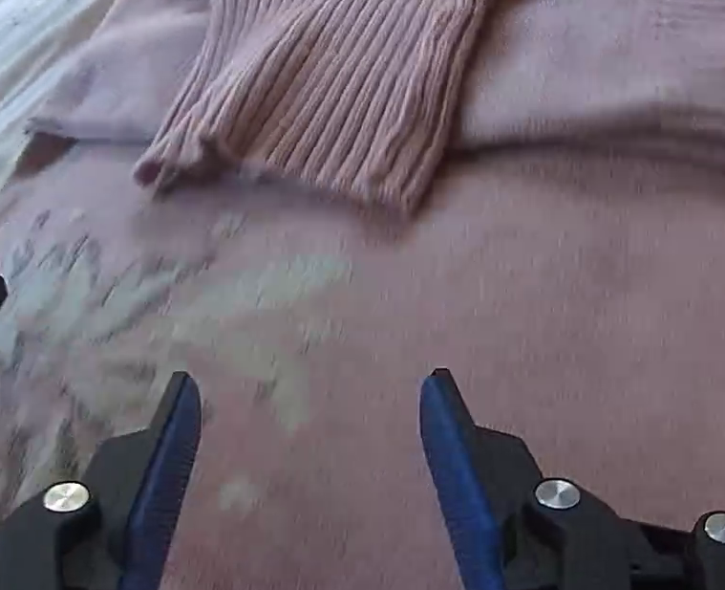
**Question:** What's the z-distance of point x=369, y=196 from the camera?
**Answer:** 0.212 m

**Question:** Estimate the depth separation of point x=376, y=174 relative to point x=429, y=347.
**Answer:** 0.033 m

**Question:** is point x=693, y=318 further away than 0.25 m from cam
Return a boolean.
**Answer:** false

**Question:** If I'm looking through this camera, how far away is point x=641, y=163?
**Answer:** 0.182 m

**Question:** How far is point x=693, y=318 to point x=376, y=174?
**Answer:** 0.120 m

